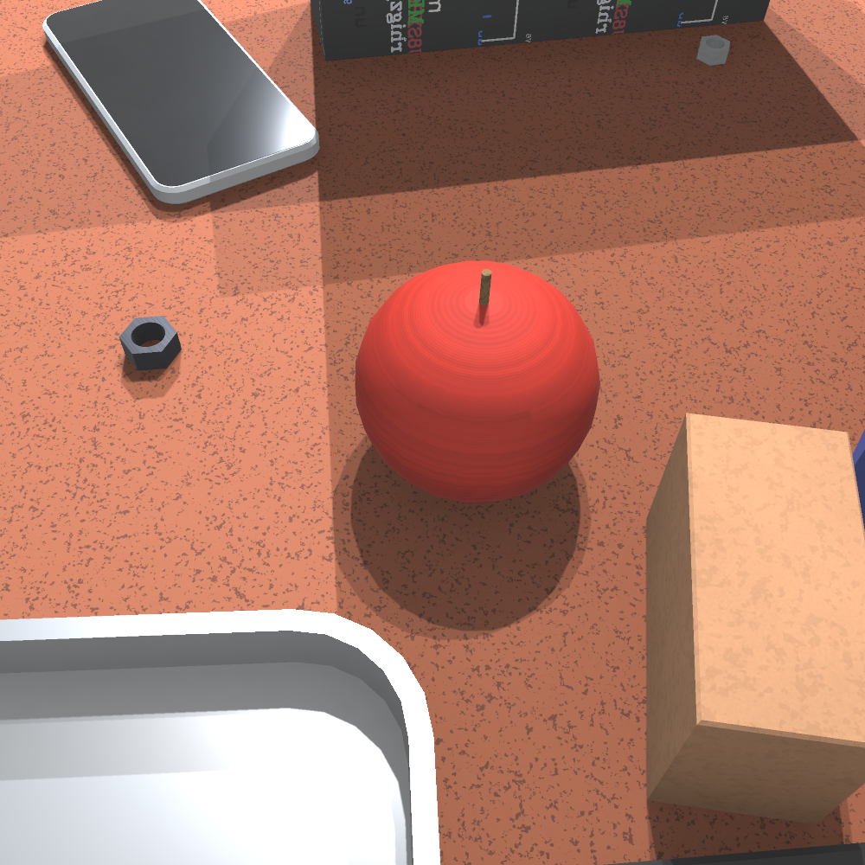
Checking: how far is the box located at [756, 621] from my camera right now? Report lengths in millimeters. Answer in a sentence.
That's 207 millimeters.
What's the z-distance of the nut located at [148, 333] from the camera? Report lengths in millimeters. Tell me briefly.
About 319 millimeters from the camera.
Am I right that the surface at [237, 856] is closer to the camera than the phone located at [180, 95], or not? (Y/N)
Y.
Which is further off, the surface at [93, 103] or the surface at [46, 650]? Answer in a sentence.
The surface at [93, 103] sits farther back.
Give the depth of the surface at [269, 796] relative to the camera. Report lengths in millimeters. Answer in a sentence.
The camera is 230 millimeters from the surface at [269, 796].
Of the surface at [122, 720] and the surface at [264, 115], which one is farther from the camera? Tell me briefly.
The surface at [264, 115], I'd say.
